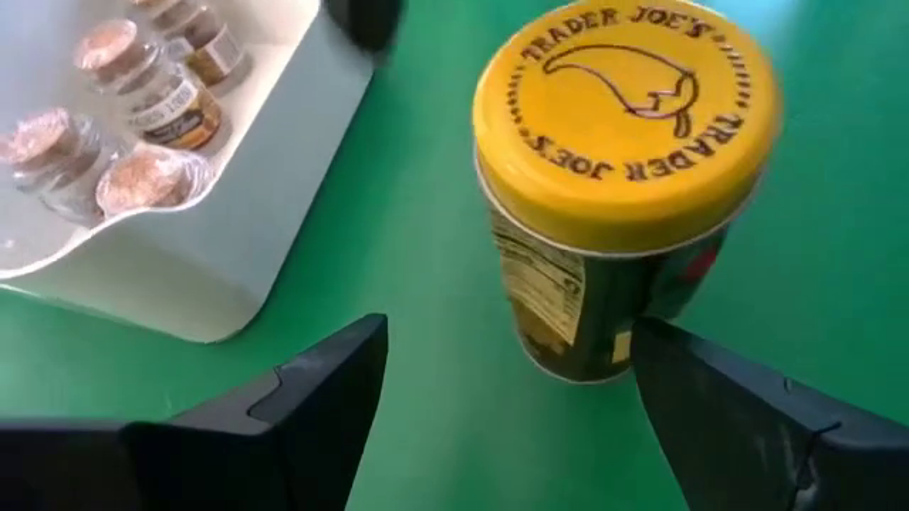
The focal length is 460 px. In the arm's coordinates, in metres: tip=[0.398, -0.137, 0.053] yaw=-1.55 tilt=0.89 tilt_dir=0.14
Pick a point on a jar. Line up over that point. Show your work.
Jar: pixel (621, 186)
Spot straight below the gripper: (513, 399)
Offset right in the image: about 0.021 m
Offset up in the image: about 0.003 m
Image right, in the arm's axes = (cos(yaw), sin(yaw)) = (cos(-1.55), sin(-1.55)) = (0.021, -1.000)
Image up, in the arm's axes = (-sin(yaw), cos(yaw)) = (1.000, 0.021)
Move = offset right * image right + offset up * image up = 0.021 * (0.021, -1.000) + 0.003 * (1.000, 0.021) = (0.003, -0.021) m
Goal = tip + move = (0.398, -0.137) + (0.003, -0.021) = (0.401, -0.158) m
Length of the move = sqrt(0.003^2 + (-0.021)^2) = 0.021 m
Lined up before the move (within 0.02 m)? 0.021 >= 0.02, so no
